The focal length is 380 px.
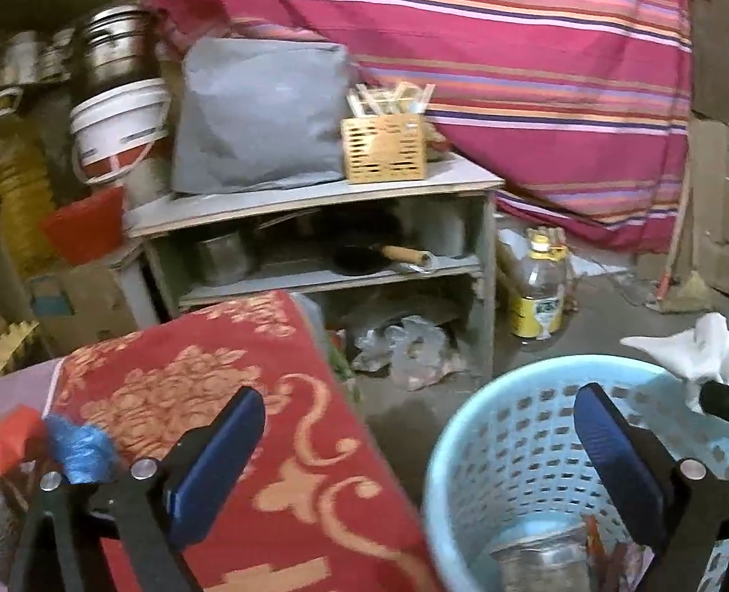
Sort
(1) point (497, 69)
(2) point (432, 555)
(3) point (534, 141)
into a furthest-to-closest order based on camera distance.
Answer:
(3) point (534, 141) > (1) point (497, 69) > (2) point (432, 555)

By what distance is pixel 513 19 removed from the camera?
0.819m

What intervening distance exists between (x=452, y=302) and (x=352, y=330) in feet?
0.973

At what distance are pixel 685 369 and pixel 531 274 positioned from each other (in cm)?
89.7

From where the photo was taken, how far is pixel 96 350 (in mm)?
403

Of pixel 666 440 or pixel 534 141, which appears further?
pixel 534 141

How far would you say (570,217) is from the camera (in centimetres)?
112.3

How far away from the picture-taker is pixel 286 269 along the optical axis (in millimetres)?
904

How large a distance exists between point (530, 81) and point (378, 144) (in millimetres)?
577

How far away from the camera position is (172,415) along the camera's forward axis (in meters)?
0.315

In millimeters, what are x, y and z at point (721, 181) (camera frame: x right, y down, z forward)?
(1375, -448, 957)

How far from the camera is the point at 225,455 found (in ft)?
0.280

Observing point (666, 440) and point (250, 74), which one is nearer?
point (666, 440)

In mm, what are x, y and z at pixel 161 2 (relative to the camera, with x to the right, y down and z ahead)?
(-663, -868, 790)

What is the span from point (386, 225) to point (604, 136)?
78.9 cm

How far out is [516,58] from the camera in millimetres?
861

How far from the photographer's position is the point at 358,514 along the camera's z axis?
213 mm

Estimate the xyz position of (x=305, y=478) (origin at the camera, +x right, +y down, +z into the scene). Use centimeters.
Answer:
(-4.4, 12.6, 24.3)

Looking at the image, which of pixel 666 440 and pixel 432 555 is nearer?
pixel 432 555

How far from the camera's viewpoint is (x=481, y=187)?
676 mm

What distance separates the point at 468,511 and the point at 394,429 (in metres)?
0.612

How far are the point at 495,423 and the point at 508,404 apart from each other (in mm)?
18

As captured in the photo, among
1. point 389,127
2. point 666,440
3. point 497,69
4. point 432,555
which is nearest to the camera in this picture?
point 432,555
